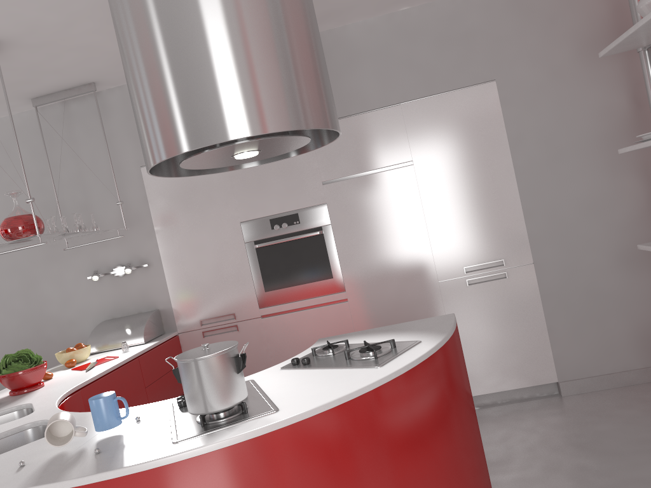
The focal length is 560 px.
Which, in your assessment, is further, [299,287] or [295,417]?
[299,287]

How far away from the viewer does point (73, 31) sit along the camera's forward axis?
2.85m

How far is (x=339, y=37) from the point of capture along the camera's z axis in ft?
11.9

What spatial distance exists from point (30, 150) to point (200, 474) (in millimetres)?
3295

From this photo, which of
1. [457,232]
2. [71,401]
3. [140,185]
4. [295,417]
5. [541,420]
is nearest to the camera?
[295,417]

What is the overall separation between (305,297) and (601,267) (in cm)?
187

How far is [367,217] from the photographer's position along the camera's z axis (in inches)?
144

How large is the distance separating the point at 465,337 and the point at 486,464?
138cm

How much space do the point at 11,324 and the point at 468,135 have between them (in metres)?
3.43

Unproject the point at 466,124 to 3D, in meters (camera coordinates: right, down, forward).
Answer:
(0.89, -0.75, 3.55)

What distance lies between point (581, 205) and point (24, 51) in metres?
3.30

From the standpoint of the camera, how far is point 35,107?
12.2ft

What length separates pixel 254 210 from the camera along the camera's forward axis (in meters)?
3.76

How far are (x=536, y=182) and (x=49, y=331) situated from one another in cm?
346

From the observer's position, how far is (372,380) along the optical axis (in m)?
1.70

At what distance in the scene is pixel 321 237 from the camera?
3713mm

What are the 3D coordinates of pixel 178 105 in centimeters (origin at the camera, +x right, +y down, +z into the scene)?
(-41, -39, 157)

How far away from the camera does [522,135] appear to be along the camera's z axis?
3.51 meters

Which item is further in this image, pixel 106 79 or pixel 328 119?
pixel 106 79

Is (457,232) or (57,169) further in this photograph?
(57,169)

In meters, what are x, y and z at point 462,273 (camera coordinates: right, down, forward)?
(0.88, 0.19, 3.61)

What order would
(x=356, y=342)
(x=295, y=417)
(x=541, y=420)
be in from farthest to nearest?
(x=541, y=420) → (x=356, y=342) → (x=295, y=417)

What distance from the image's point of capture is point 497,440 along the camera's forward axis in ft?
10.3
